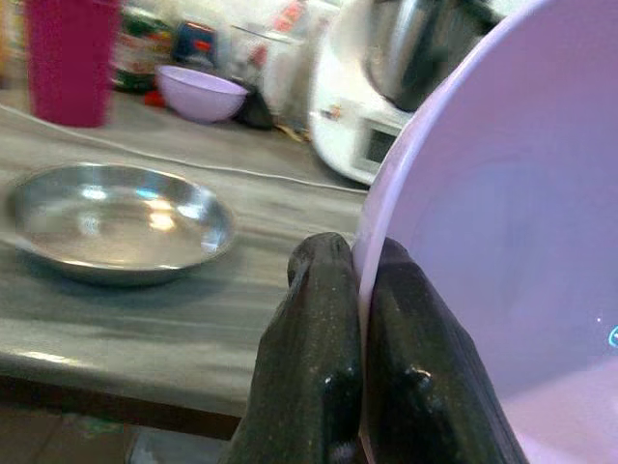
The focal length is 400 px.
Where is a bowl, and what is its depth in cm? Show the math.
Position in the image: (183, 87)
Edges: (158, 85), (239, 108)
Size in the image = √((239 − 158)² + (108 − 85)²) = 84 px
Real size ≈ 13.1 cm
Depth = focal length × real size ÷ size in the image = 400 × 13.1 ÷ 84 = 62.4 cm
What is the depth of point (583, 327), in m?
0.137
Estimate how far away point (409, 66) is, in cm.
57.6
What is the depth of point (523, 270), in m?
0.129
